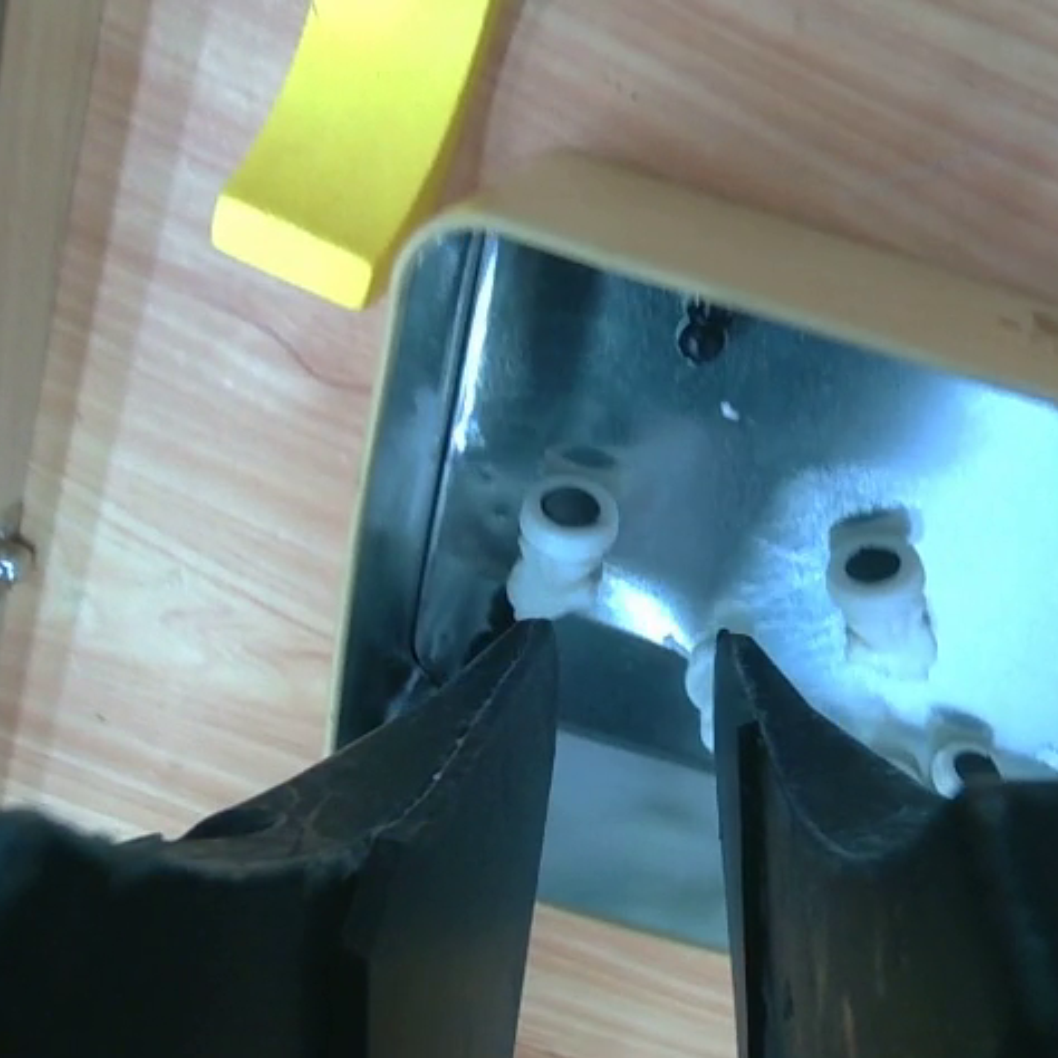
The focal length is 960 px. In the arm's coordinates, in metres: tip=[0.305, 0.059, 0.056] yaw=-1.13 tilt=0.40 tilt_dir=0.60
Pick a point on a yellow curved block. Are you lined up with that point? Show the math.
Yellow curved block: pixel (326, 199)
Going straight down, the gripper lands at: (652, 538)
Offset right in the picture ~ -0.046 m
Offset up in the picture ~ 0.064 m
Picture right, in the arm's axes = (cos(yaw), sin(yaw)) = (cos(-1.13), sin(-1.13)) = (0.427, -0.904)
Picture up, in the arm's axes = (-sin(yaw), cos(yaw)) = (0.904, 0.427)
Move = offset right * picture right + offset up * picture up = -0.046 * (0.427, -0.904) + 0.064 * (0.904, 0.427) = (0.038, 0.069) m
Goal = tip + move = (0.305, 0.059) + (0.038, 0.069) = (0.343, 0.128) m
Distance to move = sqrt(0.038**2 + 0.069**2) = 0.079 m
Lined up (within 0.02 m)? 0.079 >= 0.02, so no
